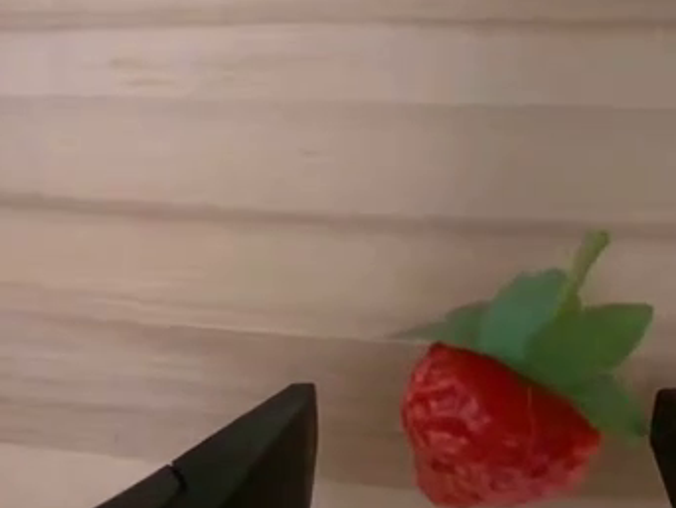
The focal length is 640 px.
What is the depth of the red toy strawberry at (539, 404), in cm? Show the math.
Actual span ≈ 3.0 cm
Opposite edges: (484, 303), (579, 479)
Span in pixels = √((579 - 484)² + (479 - 303)²) = 200 px
Depth = focal length × actual span / span in pixels = 640 × 3.0 / 200 = 9.6 cm
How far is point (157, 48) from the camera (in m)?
0.134
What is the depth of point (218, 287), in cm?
13.1
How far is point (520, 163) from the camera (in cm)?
12.3
